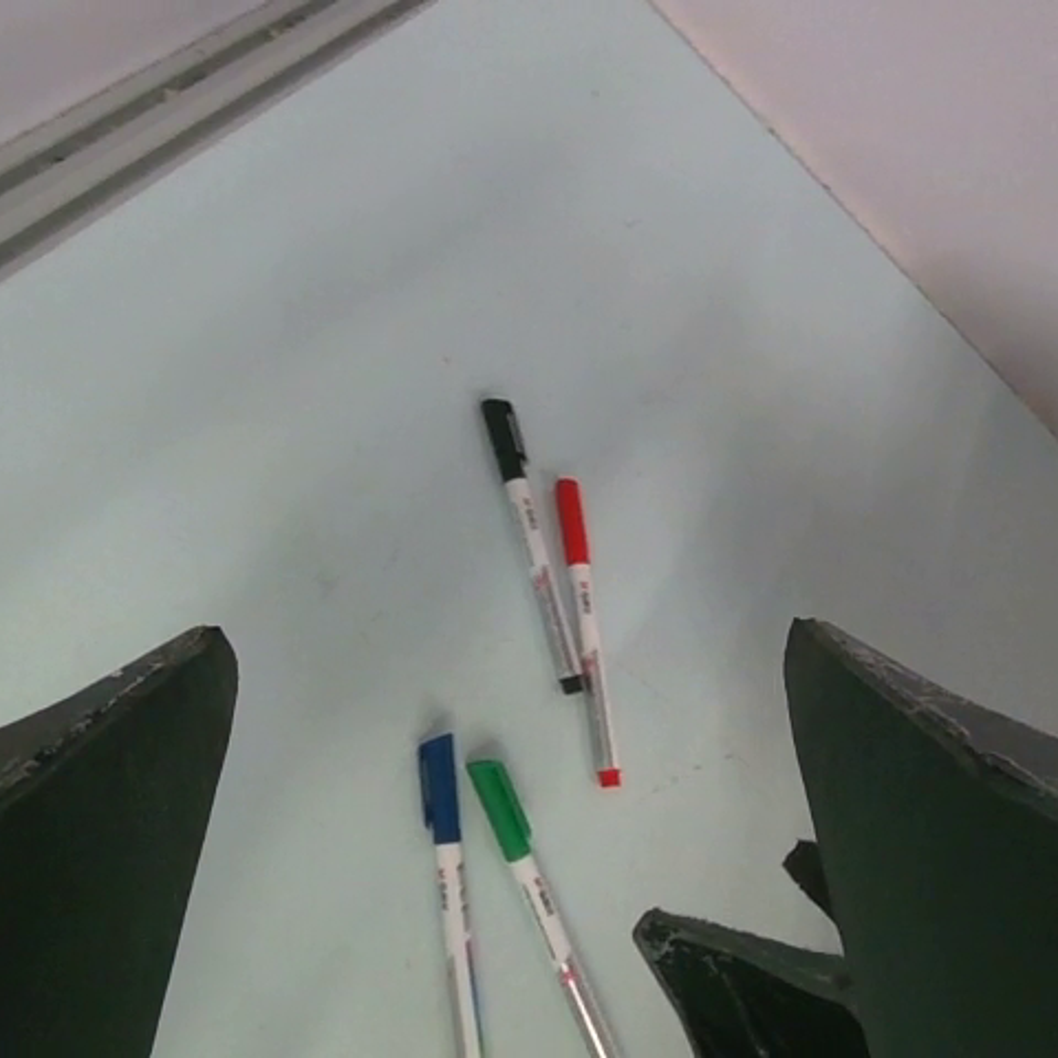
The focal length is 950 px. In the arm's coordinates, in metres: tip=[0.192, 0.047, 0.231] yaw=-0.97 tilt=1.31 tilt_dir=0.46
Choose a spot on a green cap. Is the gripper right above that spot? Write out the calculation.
Green cap: at (488, 772)
Spot straight below the gripper: (224, 808)
Gap right in the image ≈ 0.101 m
Gap up in the image ≈ 0.019 m
Image right, in the arm's axes = (cos(yaw), sin(yaw)) = (cos(-0.97), sin(-0.97)) = (0.565, -0.825)
Image up, in the arm's axes = (-sin(yaw), cos(yaw)) = (0.825, 0.565)
Move = gap right × image right + gap up × image up = 0.101 × (0.565, -0.825) + 0.019 × (0.825, 0.565) = (0.073, -0.073) m
New position = tip + move = (0.192, 0.047) + (0.073, -0.073) = (0.265, -0.026) m
Distance to move = √(0.073² + (-0.073)²) = 0.103 m
Lined up (within 0.02 m)? 0.103 ≥ 0.02, so no
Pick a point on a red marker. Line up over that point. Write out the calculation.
Red marker: at (571, 523)
Spot straight below the gripper: (224, 808)
Gap right in the image ≈ 0.142 m
Gap up in the image ≈ 0.134 m
Image right, in the arm's axes = (cos(yaw), sin(yaw)) = (cos(-0.97), sin(-0.97)) = (0.565, -0.825)
Image up, in the arm's axes = (-sin(yaw), cos(yaw)) = (0.825, 0.565)
Move = gap right × image right + gap up × image up = 0.142 × (0.565, -0.825) + 0.134 × (0.825, 0.565) = (0.191, -0.041) m
New position = tip + move = (0.192, 0.047) + (0.191, -0.041) = (0.383, 0.006) m
Distance to move = √(0.191² + (-0.041)²) = 0.195 m
Lined up before the move (within 0.02 m)? 0.195 ≥ 0.02, so no
